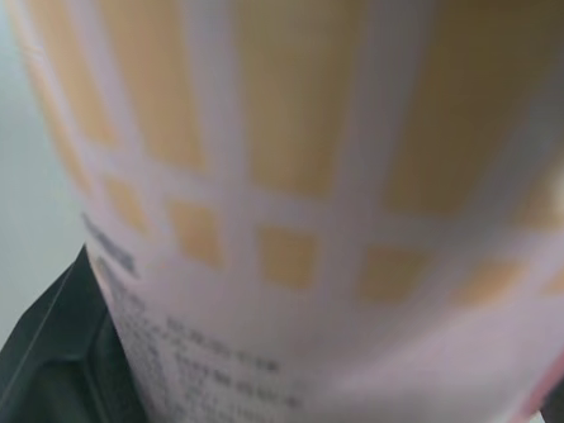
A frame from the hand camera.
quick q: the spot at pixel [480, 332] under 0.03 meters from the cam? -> No
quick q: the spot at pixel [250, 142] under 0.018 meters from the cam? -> No
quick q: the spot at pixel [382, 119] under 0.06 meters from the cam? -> Yes
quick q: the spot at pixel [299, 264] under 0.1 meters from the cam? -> Yes
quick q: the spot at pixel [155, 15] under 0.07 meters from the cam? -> Yes
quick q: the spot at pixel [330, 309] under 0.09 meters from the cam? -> Yes
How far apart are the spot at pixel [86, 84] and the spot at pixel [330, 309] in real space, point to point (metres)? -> 0.032 meters or so.
